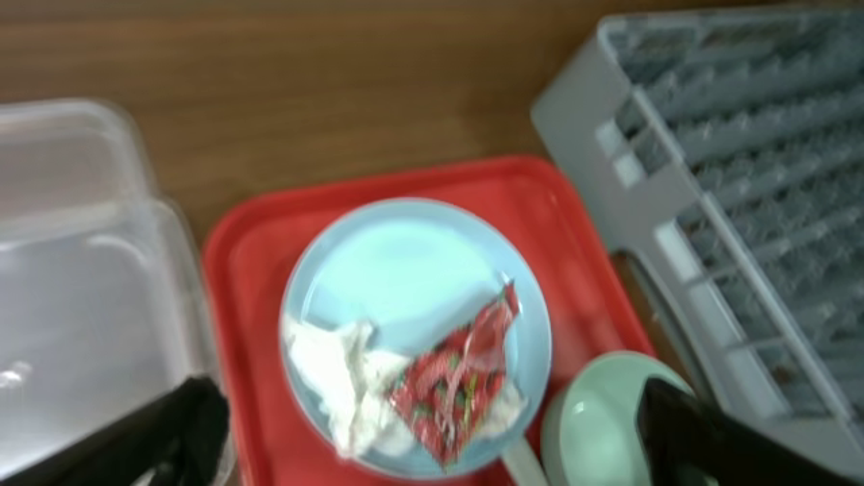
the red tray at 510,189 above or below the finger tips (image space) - above
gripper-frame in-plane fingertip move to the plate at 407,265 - left by 19 millimetres, down by 85 millimetres
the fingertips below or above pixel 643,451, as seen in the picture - above
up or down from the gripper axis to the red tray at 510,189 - down
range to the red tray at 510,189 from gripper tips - 307 millimetres
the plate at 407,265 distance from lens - 325 millimetres
